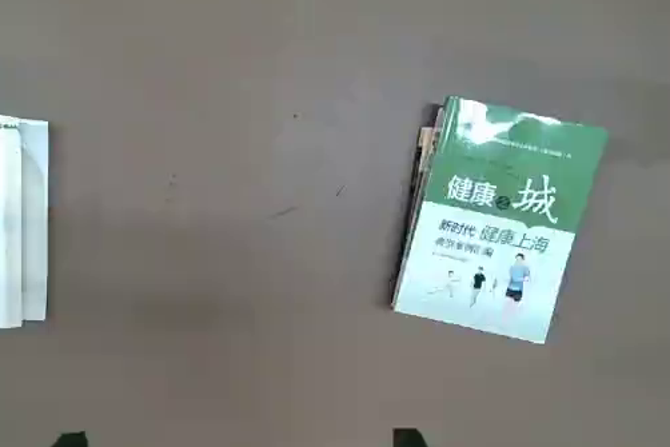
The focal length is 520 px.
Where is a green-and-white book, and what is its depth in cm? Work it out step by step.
Position in the image: (498, 219)
Edges: (470, 327), (519, 111)
Size in the image = √((519 - 470)² + (327 - 111)²) = 221 px
True size ≈ 23.7 cm
Depth = focal length · true size / size in the image = 520 · 23.7 / 221 = 55.8 cm
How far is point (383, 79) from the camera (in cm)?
57.4
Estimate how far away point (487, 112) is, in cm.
54.0
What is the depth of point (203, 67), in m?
0.579
